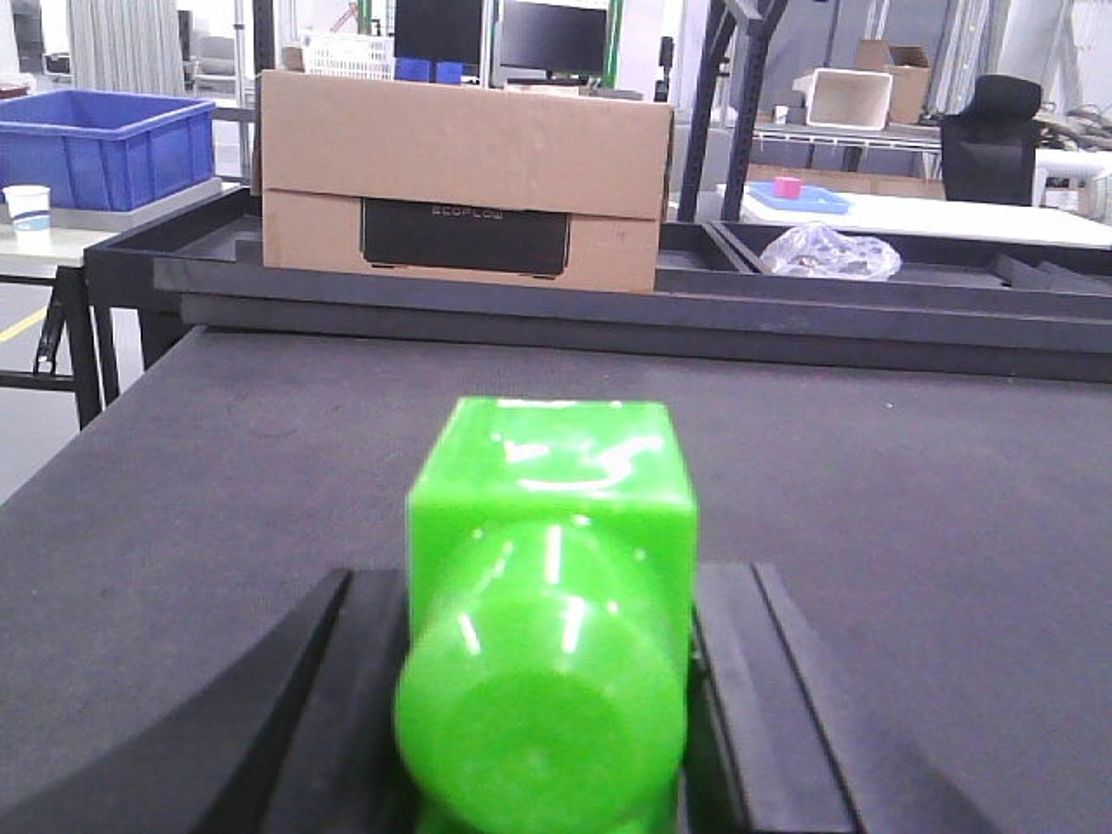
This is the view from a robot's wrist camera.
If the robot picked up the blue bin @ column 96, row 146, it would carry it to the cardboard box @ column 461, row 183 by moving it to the right in the frame.
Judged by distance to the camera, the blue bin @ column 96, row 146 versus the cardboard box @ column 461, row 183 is farther.
